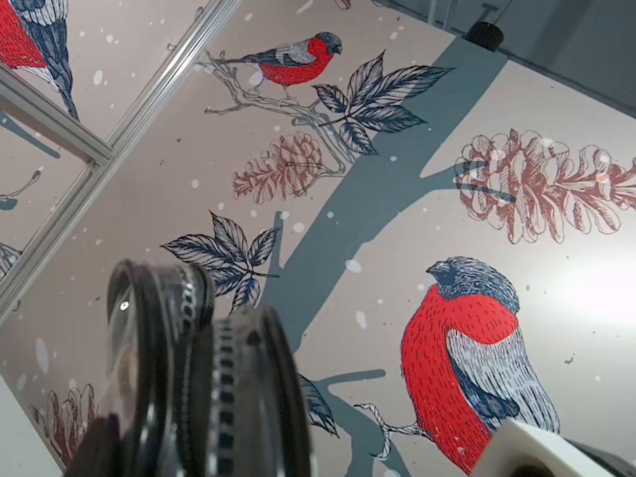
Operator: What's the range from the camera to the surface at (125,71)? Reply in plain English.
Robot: The range from the camera to the surface at (125,71) is 31.4 inches.
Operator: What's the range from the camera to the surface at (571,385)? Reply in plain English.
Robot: The range from the camera to the surface at (571,385) is 29.2 inches.
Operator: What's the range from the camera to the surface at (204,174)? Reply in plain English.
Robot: The range from the camera to the surface at (204,174) is 33.2 inches.
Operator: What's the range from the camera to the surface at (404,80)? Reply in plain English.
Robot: The range from the camera to the surface at (404,80) is 32.6 inches.
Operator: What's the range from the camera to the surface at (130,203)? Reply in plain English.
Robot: The range from the camera to the surface at (130,203) is 33.6 inches.
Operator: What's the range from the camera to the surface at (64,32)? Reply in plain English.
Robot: The range from the camera to the surface at (64,32) is 25.0 inches.
